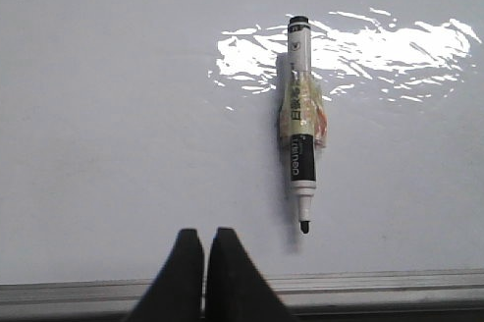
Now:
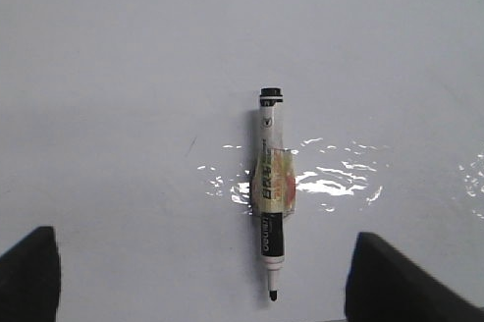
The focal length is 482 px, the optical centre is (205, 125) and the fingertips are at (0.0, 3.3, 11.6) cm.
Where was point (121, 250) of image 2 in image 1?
[138, 183]
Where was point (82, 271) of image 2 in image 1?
[96, 202]
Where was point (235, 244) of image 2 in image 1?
[261, 182]
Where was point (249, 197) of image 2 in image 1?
[277, 133]
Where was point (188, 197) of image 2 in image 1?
[211, 133]
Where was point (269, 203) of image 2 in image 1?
[299, 124]
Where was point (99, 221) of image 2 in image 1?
[117, 151]
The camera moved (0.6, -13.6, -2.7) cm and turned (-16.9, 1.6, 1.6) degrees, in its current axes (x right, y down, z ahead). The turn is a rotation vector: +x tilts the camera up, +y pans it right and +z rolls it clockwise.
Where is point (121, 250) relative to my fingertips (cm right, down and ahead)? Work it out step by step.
Match in image 1: (138, 183)
Lens distortion: small
With the camera's turn undone = (138, 183) rotated by (16.9, -1.6, -1.6) degrees = (123, 42)
Disparity in y = 42 − 250 = -208 px
Pixels from centre = 42 − 125 = -83 px
Depth = (focal length × move down − pixels from centre × move ahead) ÷ disparity = (482 × (-13.6) − (-83) × (-2.7)) ÷ (-208) = (-6555.2 − 224.1) ÷ (-208) = -6779.3 ÷ (-208) = 32.6 cm
Right of the camera = (x − centre x) × depth ÷ focal length = (121 − 205) × 32.6 ÷ 482 = -5.7 cm
Down from the camera = (y − centre y) × depth ÷ focal length = (250 − 125) × 32.6 ÷ 482 = 8.5 cm
Offset = (right, down, depth) − fingertips = (-5.7, 8.5, 32.6) − (0.0, 3.3, 11.6) = (-5.7, 5.2, 21.0) cm
Is that point where the fingertips would close? no
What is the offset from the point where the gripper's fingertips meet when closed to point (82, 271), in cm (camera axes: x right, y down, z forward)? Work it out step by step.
Match in image 1: (96, 202)
Lens distortion: small
With the camera's turn undone = (96, 202) rotated by (16.9, -1.6, -1.6) degrees = (82, 62)
Disparity in y = 62 − 271 = -209 px
Pixels from centre = 62 − 125 = -63 px
Depth = (focal length × move down − pixels from centre × move ahead) ÷ disparity = (482 × (-13.6) − (-63) × (-2.7)) ÷ (-209) = (-6555.2 − 170.1) ÷ (-209) = -6725.3 ÷ (-209) = 32.2 cm
Right of the camera ≈ -8.1 cm
Down from the camera ≈ 9.6 cm
Offset = (right, down, depth) − fingertips = (-8.1, 9.6, 32.2) − (0.0, 3.3, 11.6) = (-8.1, 6.3, 20.6) cm
Is that point where the fingertips would close? no
